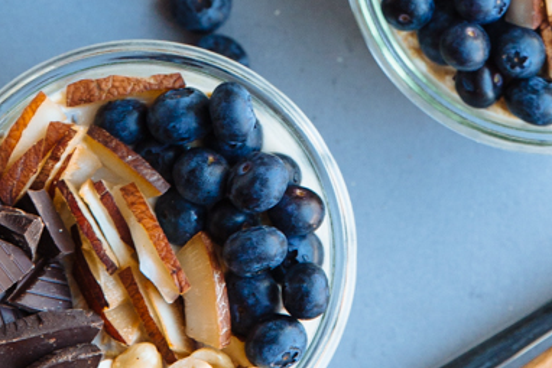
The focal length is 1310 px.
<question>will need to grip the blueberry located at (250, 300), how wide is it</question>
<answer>Approximately 1.7 centimeters.</answer>
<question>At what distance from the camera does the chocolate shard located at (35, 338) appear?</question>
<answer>Somewhere near 30.7 centimeters.</answer>
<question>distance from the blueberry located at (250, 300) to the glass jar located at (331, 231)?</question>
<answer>It's about 3.9 centimeters.</answer>
